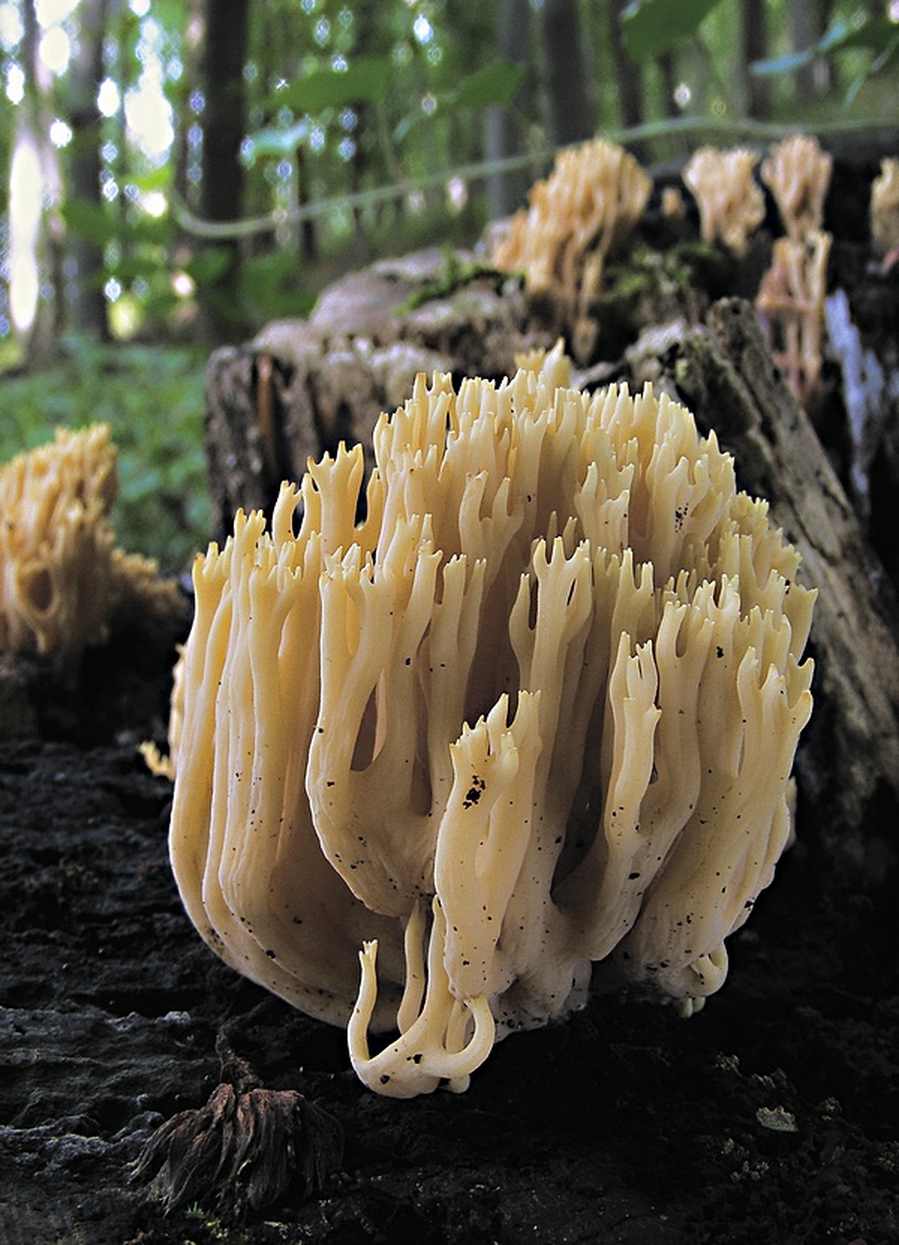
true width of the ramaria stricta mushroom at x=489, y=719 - 0.100 m.
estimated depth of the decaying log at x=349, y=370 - 0.364 m.
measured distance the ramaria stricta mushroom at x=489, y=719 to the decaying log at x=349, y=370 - 0.162 m.
